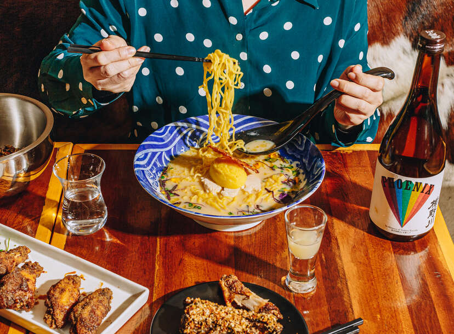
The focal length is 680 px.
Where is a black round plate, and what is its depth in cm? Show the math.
Pixel: (215, 295)
Endpoints: (159, 307), (300, 313)
Apparent size = √((300 − 159)² + (313 − 307)²) = 141 px
Actual size ≈ 14.4 cm
Depth = focal length × actual size ÷ apparent size = 680 × 14.4 ÷ 141 = 69.4 cm
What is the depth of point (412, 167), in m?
0.78
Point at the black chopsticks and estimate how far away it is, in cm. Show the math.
Pixel: (137, 53)
Endpoints: (68, 47), (210, 60)
Apparent size = √((210 − 68)² + (60 − 47)²) = 143 px
Actual size ≈ 16.7 cm
Depth = focal length × actual size ÷ apparent size = 680 × 16.7 ÷ 143 = 79.4 cm
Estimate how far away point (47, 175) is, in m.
0.90
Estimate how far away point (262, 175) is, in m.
0.88
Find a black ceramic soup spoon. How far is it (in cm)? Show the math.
Pixel: (298, 122)
Endpoints: (241, 150), (390, 69)
Apparent size = √((390 − 241)² + (150 − 69)²) = 170 px
Actual size ≈ 22.2 cm
Depth = focal length × actual size ÷ apparent size = 680 × 22.2 ÷ 170 = 88.8 cm
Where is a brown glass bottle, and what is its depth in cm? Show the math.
Pixel: (412, 153)
Endpoints: (397, 240), (433, 30)
Apparent size = √((433 − 397)² + (240 − 30)²) = 213 px
Actual size ≈ 24.2 cm
Depth = focal length × actual size ÷ apparent size = 680 × 24.2 ÷ 213 = 77.3 cm
